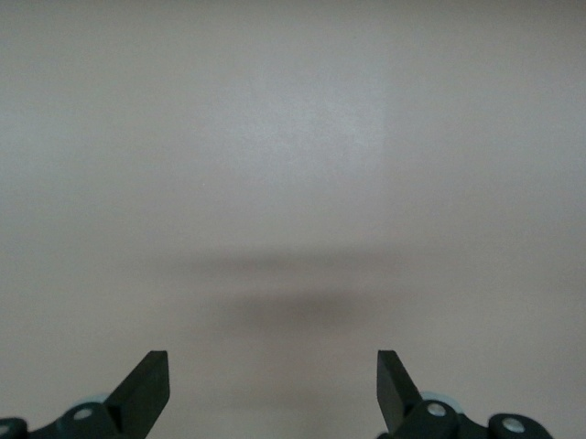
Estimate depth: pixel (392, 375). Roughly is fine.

approx. 0.13m

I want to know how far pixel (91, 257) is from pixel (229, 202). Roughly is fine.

approx. 0.23m

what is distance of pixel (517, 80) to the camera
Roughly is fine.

approx. 0.50m

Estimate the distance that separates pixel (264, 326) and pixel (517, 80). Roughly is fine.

approx. 0.52m

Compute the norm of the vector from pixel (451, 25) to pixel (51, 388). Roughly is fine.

approx. 0.82m

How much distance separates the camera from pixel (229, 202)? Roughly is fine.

approx. 0.52m

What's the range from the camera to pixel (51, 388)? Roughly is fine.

approx. 0.56m

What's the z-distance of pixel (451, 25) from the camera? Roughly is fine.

approx. 0.49m

